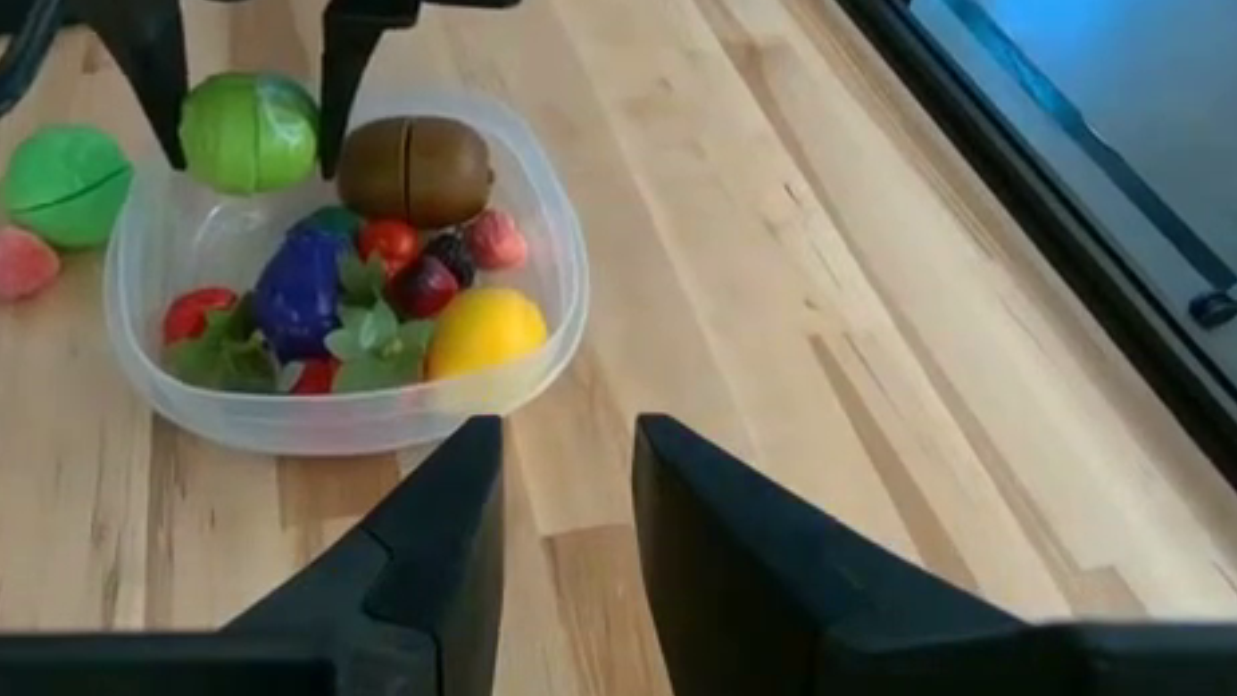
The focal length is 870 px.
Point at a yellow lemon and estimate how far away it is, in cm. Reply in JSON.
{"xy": [491, 327], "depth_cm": 30.2}
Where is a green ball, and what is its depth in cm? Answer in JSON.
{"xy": [247, 121], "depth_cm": 30.0}
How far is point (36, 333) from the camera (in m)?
0.342
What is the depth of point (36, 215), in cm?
34.1
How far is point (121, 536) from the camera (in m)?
0.292
